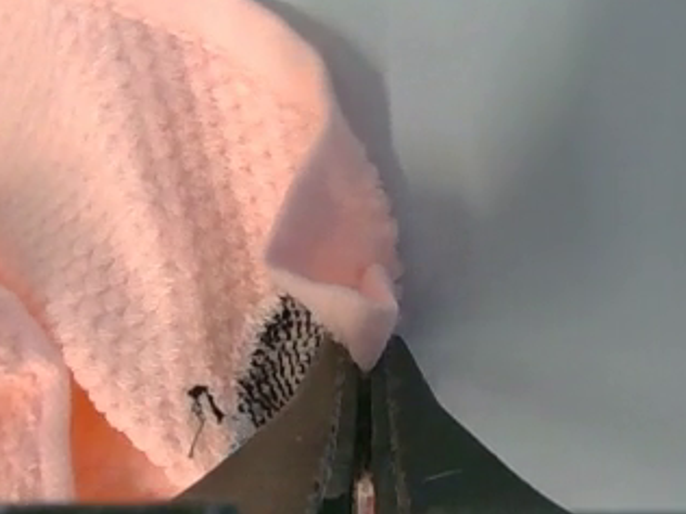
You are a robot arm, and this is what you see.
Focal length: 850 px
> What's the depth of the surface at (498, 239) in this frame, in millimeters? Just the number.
161
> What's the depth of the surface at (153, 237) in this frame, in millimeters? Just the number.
189
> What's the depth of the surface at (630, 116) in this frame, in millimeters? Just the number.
142
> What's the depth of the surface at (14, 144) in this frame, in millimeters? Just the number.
211
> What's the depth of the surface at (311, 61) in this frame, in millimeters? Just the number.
159
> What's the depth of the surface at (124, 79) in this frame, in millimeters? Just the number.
183
